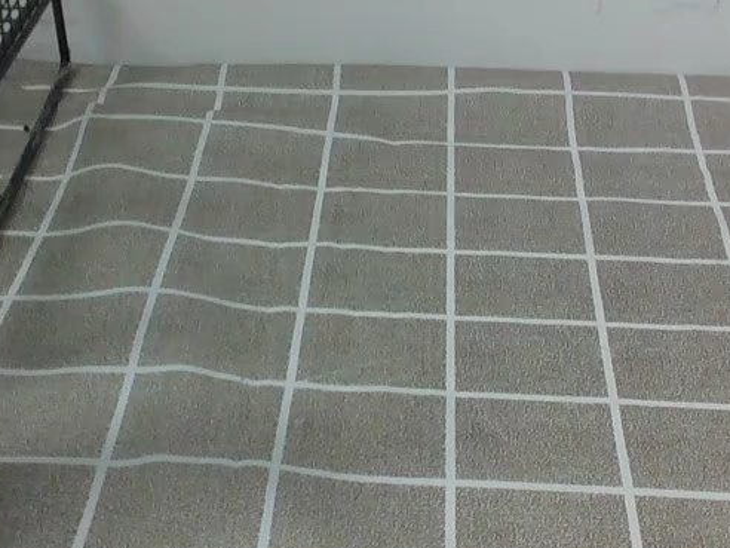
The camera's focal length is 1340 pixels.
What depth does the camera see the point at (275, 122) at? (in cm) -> 53.7
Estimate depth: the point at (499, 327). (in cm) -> 42.4
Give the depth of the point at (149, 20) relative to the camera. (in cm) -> 57.2
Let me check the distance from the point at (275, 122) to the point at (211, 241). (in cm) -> 9.2
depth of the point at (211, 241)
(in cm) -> 46.1
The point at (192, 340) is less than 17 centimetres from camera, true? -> No.
